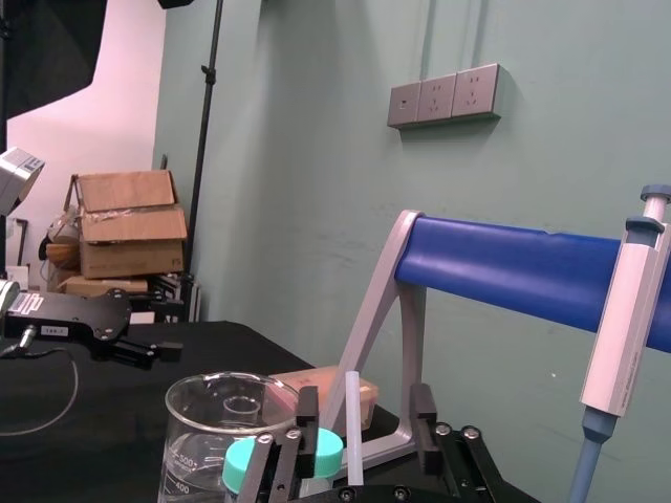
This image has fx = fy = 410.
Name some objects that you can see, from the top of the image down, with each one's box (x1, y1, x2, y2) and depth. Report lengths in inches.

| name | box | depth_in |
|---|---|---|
| black light stand | [185, 0, 223, 276] | 44.4 |
| black softbox | [3, 0, 107, 118] | 43.2 |
| wall power socket | [452, 64, 500, 117] | 30.5 |
| wall power socket | [417, 74, 457, 123] | 33.2 |
| cardboard box | [66, 171, 187, 279] | 68.3 |
| cardboard box | [61, 276, 148, 297] | 66.2 |
| cardboard box | [273, 366, 378, 430] | 20.7 |
| glass beaker | [158, 372, 298, 503] | 12.3 |

